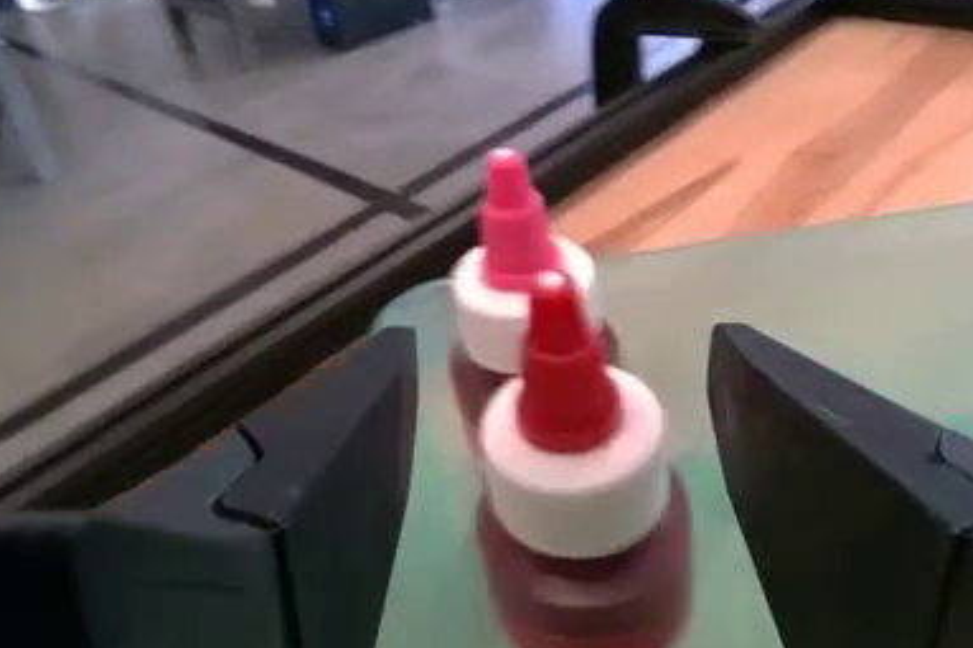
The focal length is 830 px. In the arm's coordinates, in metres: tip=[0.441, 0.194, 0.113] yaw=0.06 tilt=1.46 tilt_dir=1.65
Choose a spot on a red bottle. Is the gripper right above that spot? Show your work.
Red bottle: at (580, 512)
Spot straight below the gripper: (570, 383)
Offset right in the picture ≈ 0.000 m
Offset up in the picture ≈ -0.005 m
Picture right, in the arm's axes = (cos(yaw), sin(yaw)) = (cos(0.06), sin(0.06)) = (0.998, 0.060)
Picture up, in the arm's axes = (-sin(yaw), cos(yaw)) = (-0.060, 0.998)
Move = offset right * picture right + offset up * picture up = 0.000 * (0.998, 0.060) + (-0.005) * (-0.060, 0.998) = (0.000, -0.005) m
New position = tip + move = (0.441, 0.194) + (0.000, -0.005) = (0.441, 0.189) m
Length of the move = sqrt(0.000^2 + (-0.005)^2) = 0.005 m
Lined up (within 0.02 m)? 0.005 < 0.02, so yes
